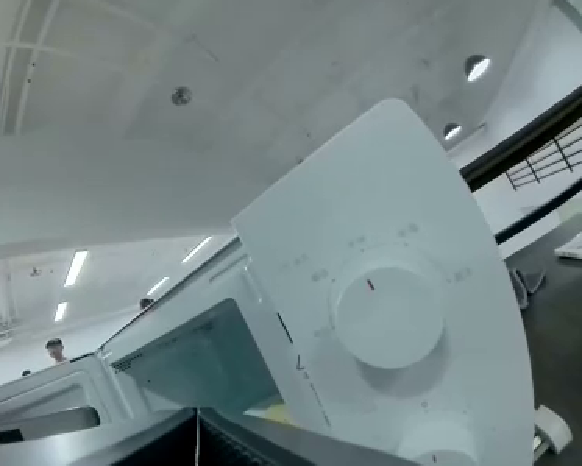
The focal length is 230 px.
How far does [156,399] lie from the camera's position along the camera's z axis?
279 millimetres

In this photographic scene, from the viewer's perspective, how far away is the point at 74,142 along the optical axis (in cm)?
178.0

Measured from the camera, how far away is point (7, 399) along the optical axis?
100 millimetres

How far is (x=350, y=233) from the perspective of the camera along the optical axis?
4.07 inches

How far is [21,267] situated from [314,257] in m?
4.399

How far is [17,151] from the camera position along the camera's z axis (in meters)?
1.232

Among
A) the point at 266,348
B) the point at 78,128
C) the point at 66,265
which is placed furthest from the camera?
the point at 66,265

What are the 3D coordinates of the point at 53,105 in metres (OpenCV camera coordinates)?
(-2.091, -1.469, 1.520)

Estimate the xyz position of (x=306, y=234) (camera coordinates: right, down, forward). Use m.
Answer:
(0.007, 0.001, 0.111)

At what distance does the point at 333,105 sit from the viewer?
13.509ft

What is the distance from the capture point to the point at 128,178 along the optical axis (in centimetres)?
218.3

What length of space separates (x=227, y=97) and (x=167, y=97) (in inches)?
30.42

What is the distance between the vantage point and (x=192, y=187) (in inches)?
117.48

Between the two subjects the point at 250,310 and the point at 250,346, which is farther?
the point at 250,346

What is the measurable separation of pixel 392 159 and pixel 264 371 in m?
0.449

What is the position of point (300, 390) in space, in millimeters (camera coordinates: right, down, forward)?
(13, 104, 142)

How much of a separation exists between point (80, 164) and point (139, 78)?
1.110 meters

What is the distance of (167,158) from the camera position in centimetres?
281.9

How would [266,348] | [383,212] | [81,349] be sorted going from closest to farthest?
[383,212] < [266,348] < [81,349]

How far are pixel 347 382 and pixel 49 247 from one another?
7.379 feet

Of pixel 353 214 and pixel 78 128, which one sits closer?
pixel 353 214

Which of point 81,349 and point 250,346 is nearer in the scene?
point 250,346

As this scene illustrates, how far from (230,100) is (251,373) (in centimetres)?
334.1
